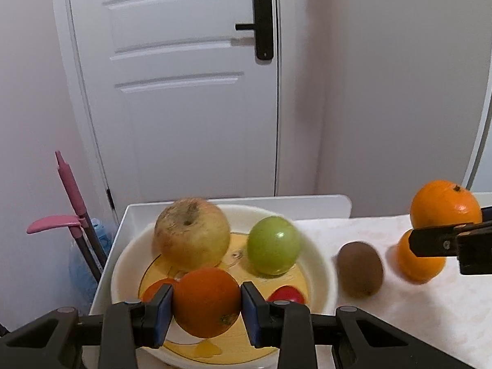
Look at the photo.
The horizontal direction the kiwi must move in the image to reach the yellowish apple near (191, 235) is left.
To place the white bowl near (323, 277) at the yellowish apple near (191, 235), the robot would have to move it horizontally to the left in the image.
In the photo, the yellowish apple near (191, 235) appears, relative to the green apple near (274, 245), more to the left.
